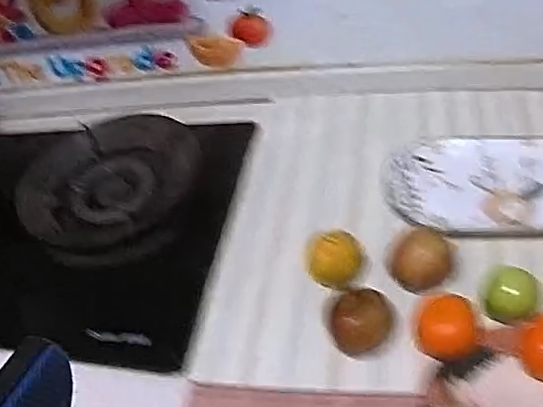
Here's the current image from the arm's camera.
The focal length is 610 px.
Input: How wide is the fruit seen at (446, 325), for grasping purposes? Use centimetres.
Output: 6.1 cm.
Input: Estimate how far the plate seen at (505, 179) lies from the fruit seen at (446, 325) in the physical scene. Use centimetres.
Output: 24.6 cm.
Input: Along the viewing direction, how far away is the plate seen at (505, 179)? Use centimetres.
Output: 70.6 cm.
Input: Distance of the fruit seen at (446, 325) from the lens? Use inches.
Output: 20.7 in.
